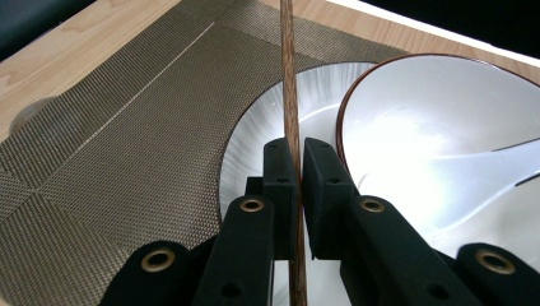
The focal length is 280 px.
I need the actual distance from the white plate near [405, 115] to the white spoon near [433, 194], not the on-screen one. That's roughly 0.045m.
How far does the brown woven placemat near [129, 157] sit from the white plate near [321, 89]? Best guess: 0.141m.
